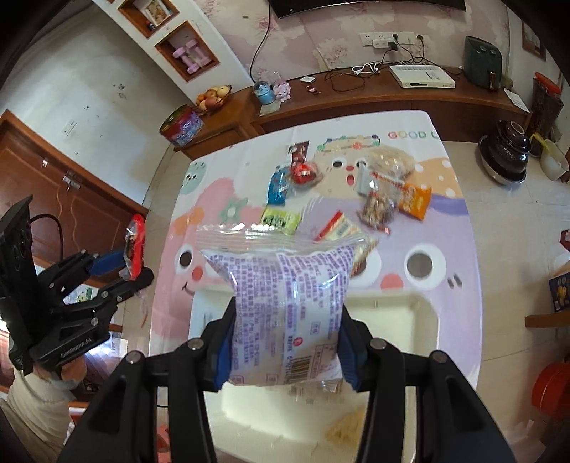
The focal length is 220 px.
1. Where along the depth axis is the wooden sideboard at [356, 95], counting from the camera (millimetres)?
848 mm, roughly.
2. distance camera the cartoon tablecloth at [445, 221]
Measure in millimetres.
266 mm or so.
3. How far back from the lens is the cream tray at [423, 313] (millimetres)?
I'd say 209 mm.
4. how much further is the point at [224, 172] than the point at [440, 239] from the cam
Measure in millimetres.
Estimated 243 mm.
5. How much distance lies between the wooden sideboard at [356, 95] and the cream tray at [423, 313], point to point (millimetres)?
It's about 1053 mm.
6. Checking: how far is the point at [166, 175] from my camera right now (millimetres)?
I'd estimate 2029 mm.
